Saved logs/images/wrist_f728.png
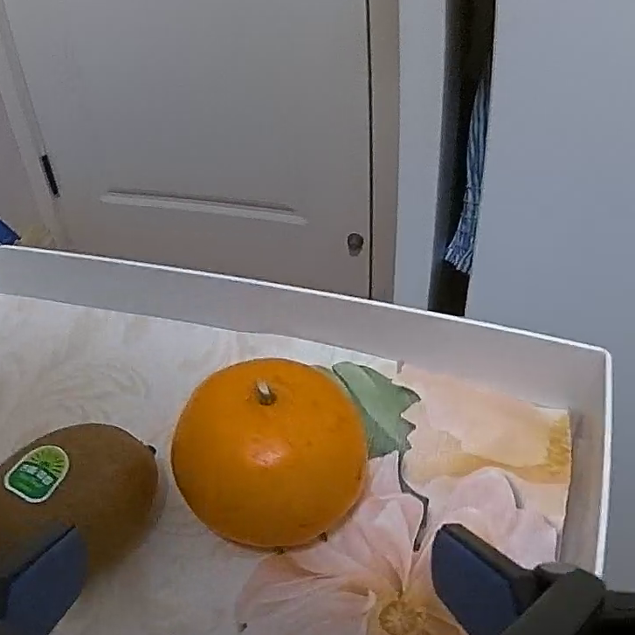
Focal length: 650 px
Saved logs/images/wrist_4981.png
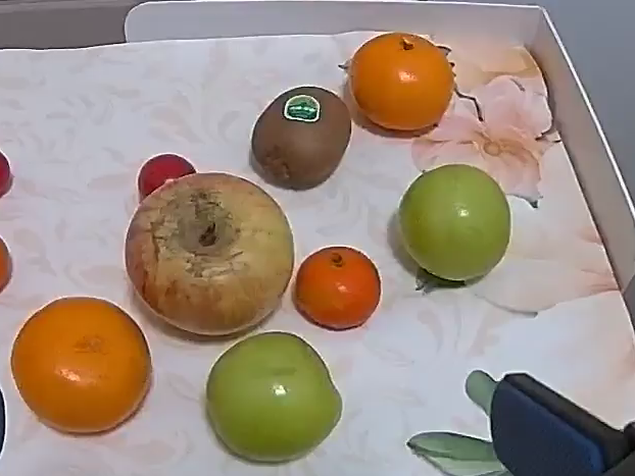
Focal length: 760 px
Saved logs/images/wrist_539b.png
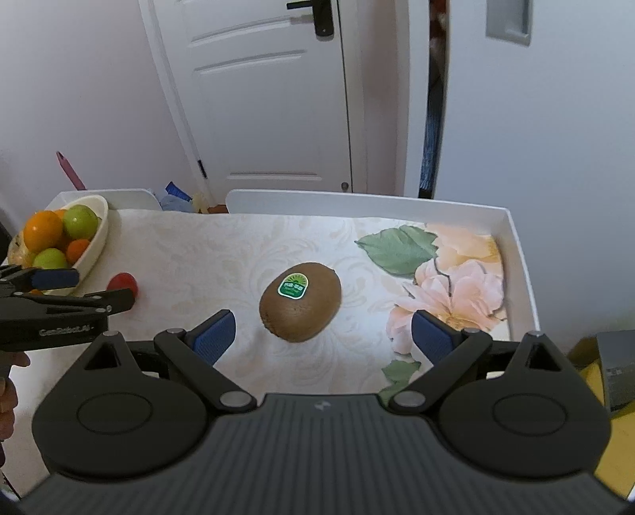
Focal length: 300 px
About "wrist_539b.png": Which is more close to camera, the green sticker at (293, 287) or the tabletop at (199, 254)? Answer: The green sticker sits closer.
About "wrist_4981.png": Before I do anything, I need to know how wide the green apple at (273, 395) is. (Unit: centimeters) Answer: About 5.2 centimeters, judging by the image.
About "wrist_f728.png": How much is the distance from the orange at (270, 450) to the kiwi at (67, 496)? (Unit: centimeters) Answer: Around 6.3 centimeters.
